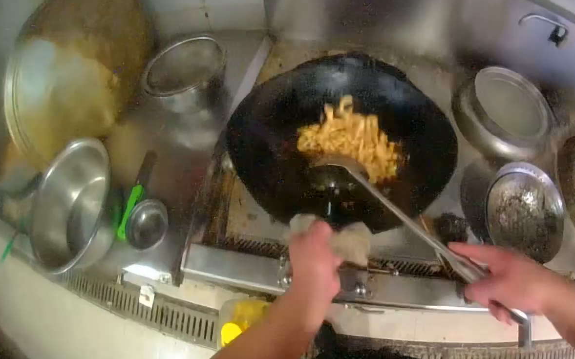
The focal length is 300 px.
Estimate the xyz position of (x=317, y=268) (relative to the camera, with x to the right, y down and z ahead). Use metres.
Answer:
(0.037, 0.114, 0.376)

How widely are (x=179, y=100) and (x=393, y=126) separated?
633 mm

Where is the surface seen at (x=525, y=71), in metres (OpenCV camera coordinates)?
(0.768, -0.402, 0.732)

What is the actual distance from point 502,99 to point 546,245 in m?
0.471

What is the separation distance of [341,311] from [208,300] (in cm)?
64.7

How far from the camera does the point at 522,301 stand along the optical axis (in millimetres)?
236

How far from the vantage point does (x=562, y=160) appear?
26.96 inches

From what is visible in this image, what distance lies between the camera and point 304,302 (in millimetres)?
353

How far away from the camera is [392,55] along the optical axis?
3.299ft

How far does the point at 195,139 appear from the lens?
2.810 feet

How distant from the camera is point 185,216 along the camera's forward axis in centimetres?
76.7

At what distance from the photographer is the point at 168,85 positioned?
87.0 centimetres

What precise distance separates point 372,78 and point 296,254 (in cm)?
53.3

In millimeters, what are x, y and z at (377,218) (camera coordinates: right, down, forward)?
(194, 85, 627)

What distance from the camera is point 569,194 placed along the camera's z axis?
2.098ft

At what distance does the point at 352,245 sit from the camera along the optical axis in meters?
0.414
